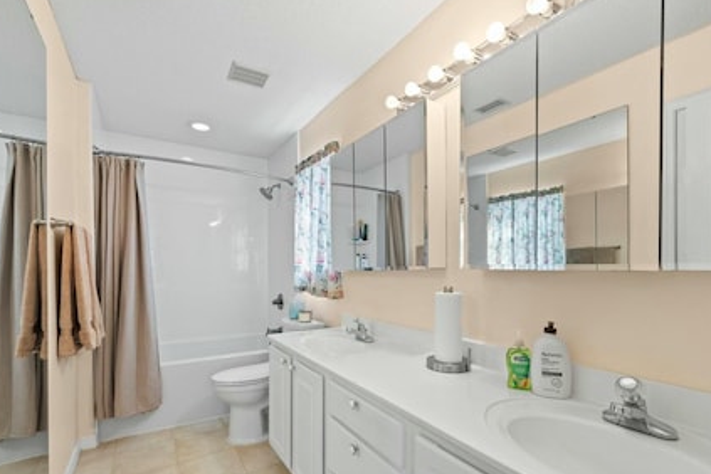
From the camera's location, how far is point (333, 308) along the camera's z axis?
2.54 meters

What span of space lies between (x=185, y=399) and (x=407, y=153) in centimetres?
242

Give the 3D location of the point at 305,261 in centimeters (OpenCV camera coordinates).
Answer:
(-38, 20, 278)

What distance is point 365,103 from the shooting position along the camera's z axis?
2.25m

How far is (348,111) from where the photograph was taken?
7.93ft

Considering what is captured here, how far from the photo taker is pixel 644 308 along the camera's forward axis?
1010 millimetres

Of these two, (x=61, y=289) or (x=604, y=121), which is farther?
(x=61, y=289)

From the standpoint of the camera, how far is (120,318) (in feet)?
8.38

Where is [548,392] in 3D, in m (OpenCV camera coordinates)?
(0.59, 0.48, 1.11)

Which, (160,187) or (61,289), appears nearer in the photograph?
(61,289)

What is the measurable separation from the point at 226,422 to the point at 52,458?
131 cm

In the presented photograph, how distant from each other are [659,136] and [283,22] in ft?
5.13

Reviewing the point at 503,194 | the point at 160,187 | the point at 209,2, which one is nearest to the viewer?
the point at 503,194

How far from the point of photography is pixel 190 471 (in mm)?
2041

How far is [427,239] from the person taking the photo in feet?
5.62

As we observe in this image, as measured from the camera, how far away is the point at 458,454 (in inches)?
33.7

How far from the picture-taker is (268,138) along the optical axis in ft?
10.8

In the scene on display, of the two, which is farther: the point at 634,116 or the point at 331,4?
the point at 331,4

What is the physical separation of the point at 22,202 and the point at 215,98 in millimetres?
1516

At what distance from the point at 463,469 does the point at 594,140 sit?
99cm

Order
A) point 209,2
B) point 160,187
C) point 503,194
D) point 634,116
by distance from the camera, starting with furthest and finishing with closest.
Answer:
point 160,187 → point 209,2 → point 503,194 → point 634,116

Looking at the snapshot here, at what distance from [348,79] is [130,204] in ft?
5.89

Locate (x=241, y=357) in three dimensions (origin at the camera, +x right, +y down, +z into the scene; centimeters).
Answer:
(-94, 101, 297)
